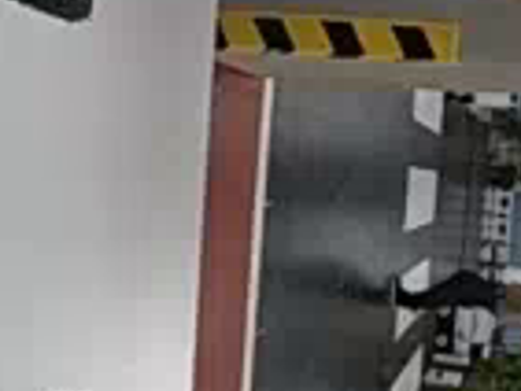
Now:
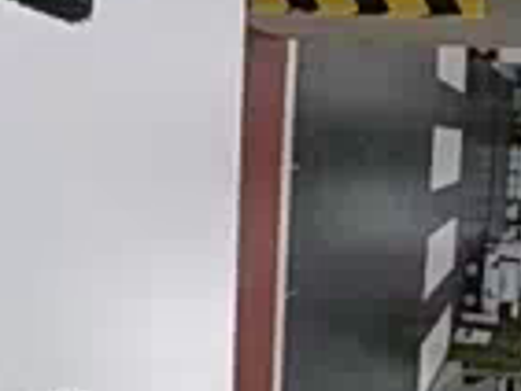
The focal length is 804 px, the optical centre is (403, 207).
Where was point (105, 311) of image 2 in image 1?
[58, 355]
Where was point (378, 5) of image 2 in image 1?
[354, 48]
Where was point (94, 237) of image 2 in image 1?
[49, 283]
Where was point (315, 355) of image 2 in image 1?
out of view
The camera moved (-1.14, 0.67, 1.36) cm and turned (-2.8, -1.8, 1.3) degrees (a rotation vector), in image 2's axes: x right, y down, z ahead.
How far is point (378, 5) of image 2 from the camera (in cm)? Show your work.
In image 1: (354, 48)
Lens distortion: small
Corrected for the turn = (354, 48) rotated by (2.8, 1.8, -1.3) degrees = (375, 8)
Disparity in x = 375 − 378 = -3 px, too small to triangulate
Depth ≈ 209.0 cm
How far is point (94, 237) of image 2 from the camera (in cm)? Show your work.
In image 1: (49, 283)
Lens distortion: small
Corrected for the turn = (49, 283) rotated by (2.8, 1.8, -1.3) degrees = (81, 250)
Disparity in x = 81 − 94 = -13 px
Pixels from centre = 81 − 403 = -322 px
Depth = (focal length × move right − pixels from centre × move ahead) / disparity = (804 × (-1.14) − (-322) × 1.36) / (-13) = (-916.56 − (-437.92)) / (-13) = -478.64 / (-13) = 36.8 cm
